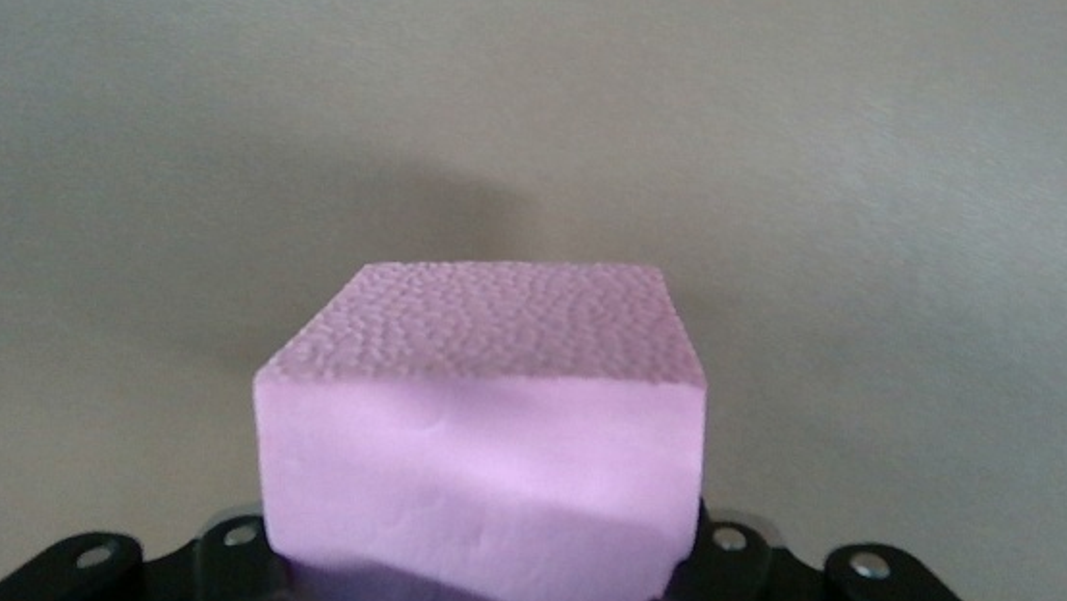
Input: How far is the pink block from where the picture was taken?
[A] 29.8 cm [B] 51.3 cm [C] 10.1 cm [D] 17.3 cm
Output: [C] 10.1 cm
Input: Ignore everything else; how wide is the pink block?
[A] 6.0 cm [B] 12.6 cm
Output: [A] 6.0 cm
